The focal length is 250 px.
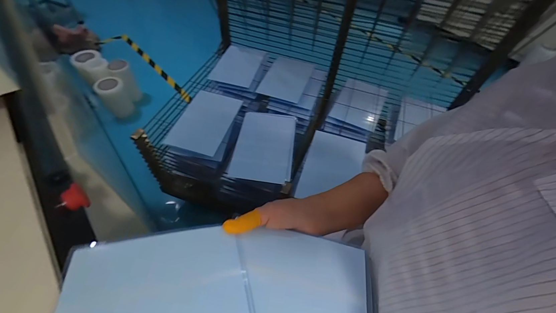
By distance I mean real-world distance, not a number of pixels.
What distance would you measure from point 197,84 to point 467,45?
1.00 meters

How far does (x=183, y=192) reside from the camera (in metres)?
1.03

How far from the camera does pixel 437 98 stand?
1.05 meters

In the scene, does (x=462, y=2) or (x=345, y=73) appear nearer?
(x=462, y=2)

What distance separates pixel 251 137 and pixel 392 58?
2.077 ft

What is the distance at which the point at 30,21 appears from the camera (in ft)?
4.14

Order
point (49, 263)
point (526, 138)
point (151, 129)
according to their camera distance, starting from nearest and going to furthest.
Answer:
1. point (526, 138)
2. point (49, 263)
3. point (151, 129)

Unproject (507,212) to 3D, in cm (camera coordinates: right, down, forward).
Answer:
(16.9, 4.1, 18.6)

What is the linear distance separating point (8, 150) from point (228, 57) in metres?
0.90

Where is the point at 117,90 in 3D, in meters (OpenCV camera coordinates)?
(-0.951, -0.392, 1.498)

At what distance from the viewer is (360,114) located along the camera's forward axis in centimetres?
96.6

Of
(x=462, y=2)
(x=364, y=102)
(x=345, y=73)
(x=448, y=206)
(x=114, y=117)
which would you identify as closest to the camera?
(x=448, y=206)

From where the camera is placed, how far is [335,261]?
299 mm

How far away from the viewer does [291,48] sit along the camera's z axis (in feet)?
3.72

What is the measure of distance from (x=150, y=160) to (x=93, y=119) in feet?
2.26

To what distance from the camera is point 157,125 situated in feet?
2.90

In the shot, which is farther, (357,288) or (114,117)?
(114,117)

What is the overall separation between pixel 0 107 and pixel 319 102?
85.2 centimetres

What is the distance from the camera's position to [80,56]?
5.250 feet

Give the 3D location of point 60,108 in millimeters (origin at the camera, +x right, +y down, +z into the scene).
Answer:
(-1050, -233, 1220)

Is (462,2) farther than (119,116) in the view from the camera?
No

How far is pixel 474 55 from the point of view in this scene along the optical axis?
3.002 feet

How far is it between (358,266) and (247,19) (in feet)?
3.66
